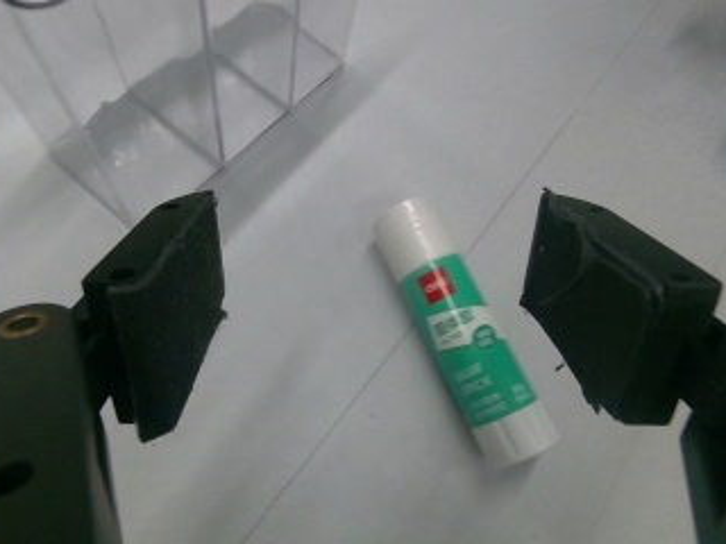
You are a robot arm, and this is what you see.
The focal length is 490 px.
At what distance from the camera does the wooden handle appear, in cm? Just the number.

wooden handle not visible

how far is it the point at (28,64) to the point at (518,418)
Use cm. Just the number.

17.0

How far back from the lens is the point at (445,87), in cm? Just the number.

24.1

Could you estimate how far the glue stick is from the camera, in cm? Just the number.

16.7

